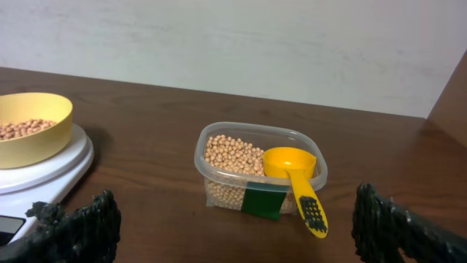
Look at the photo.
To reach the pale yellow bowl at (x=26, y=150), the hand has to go left.
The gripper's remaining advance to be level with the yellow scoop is 7.6in.
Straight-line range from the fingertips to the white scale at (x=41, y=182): 10.8in.
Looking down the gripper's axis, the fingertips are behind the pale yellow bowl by 5.7in.
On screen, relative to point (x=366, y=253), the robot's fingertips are higher.
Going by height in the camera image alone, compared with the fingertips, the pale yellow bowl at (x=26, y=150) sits higher.
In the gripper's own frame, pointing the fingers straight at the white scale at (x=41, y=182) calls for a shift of 8.5in left and 3.6in down.
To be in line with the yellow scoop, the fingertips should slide 2.9in right.
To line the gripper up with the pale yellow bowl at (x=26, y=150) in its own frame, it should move 8.7in left and 2.1in down.
